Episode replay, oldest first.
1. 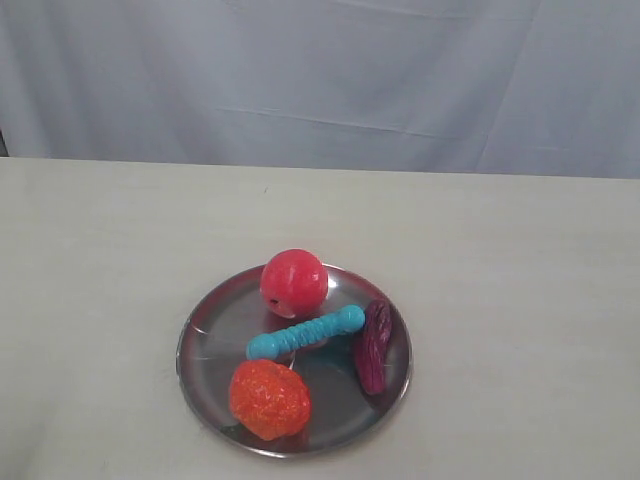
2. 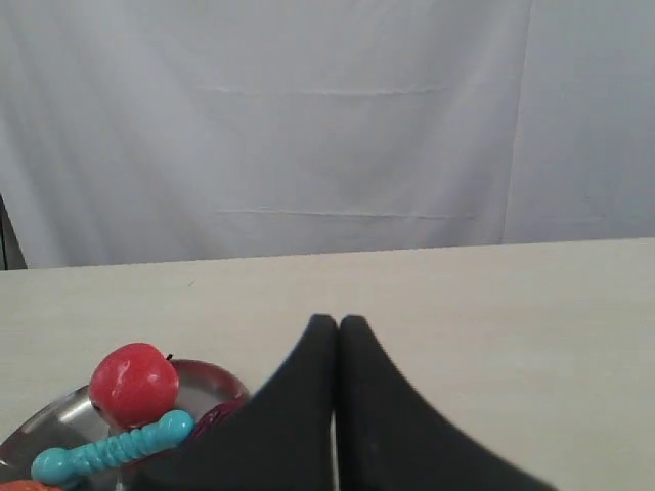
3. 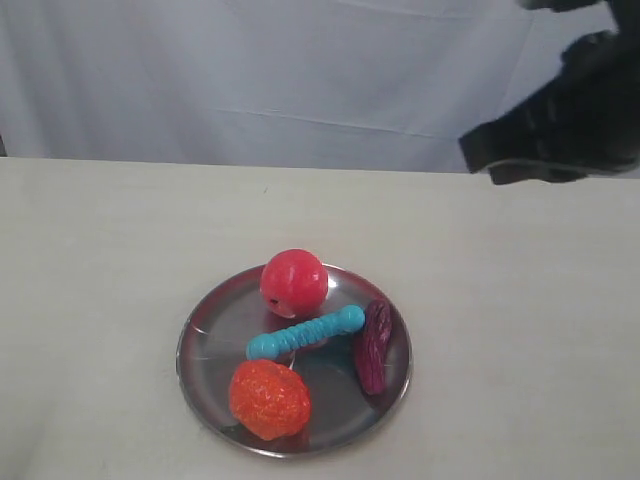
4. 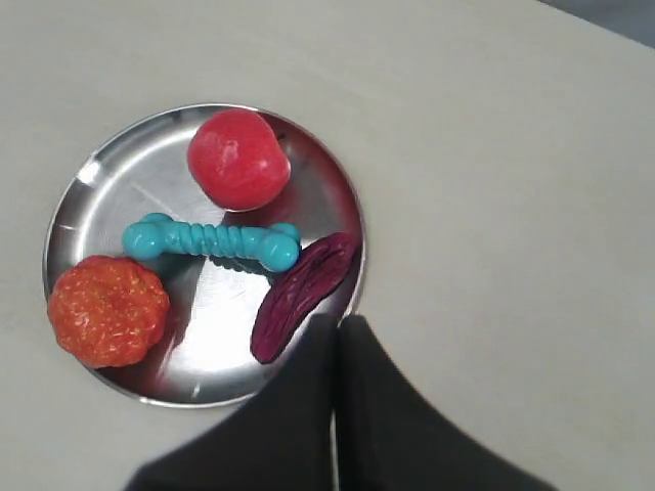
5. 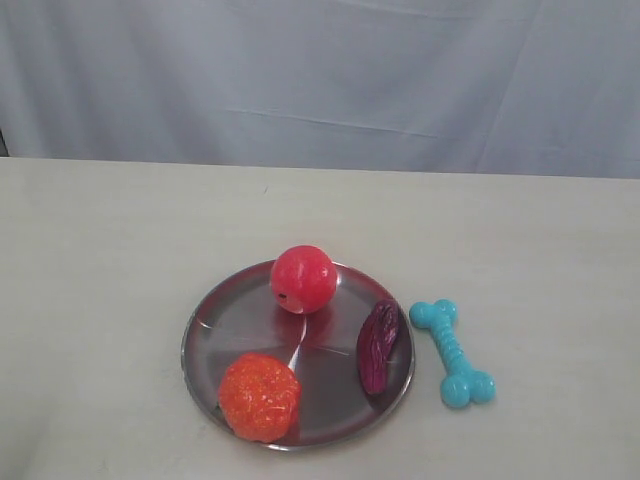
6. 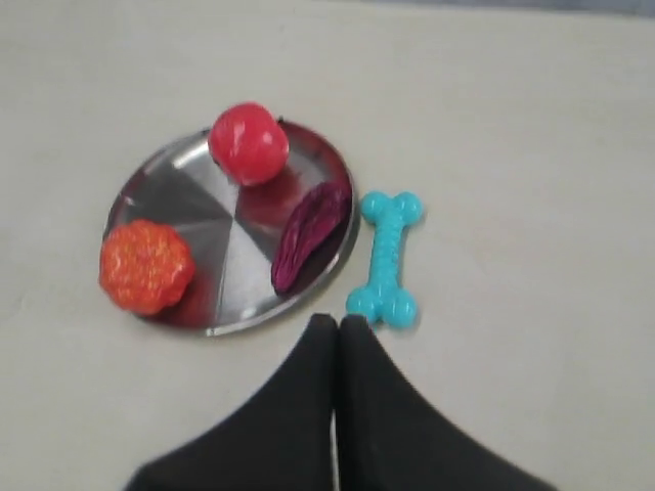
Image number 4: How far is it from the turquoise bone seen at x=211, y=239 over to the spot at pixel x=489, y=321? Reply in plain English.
Straight-line distance, the turquoise bone seen at x=211, y=239 to the spot at pixel x=489, y=321: 232 millimeters.
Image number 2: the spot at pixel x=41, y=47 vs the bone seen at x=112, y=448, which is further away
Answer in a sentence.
Between the bone seen at x=112, y=448 and the spot at pixel x=41, y=47, the one that lies farther from the camera is the spot at pixel x=41, y=47.
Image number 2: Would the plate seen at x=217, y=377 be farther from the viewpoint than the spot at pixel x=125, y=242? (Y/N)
N
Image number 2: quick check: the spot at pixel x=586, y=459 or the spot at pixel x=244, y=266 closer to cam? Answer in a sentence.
Looking at the spot at pixel x=586, y=459 and the spot at pixel x=244, y=266, the camera sits closer to the spot at pixel x=586, y=459.
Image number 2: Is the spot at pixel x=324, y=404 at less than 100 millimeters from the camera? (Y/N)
Y
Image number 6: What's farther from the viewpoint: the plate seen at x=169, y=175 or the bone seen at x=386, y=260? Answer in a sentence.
Of the two, the plate seen at x=169, y=175 and the bone seen at x=386, y=260, the farther is the plate.
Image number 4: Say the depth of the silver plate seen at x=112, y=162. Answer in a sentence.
Relative to the camera, the silver plate seen at x=112, y=162 sits at a depth of 443 millimeters.
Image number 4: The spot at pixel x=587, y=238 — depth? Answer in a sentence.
Relative to the camera, the spot at pixel x=587, y=238 sits at a depth of 436 millimeters.
